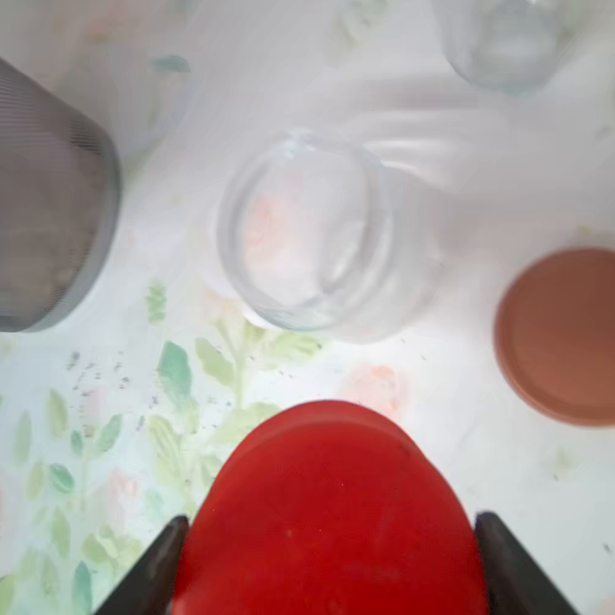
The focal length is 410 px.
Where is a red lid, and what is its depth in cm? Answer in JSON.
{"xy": [332, 551], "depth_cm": 7.3}
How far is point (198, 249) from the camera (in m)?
0.331
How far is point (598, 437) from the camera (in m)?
0.206
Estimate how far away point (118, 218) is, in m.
0.376
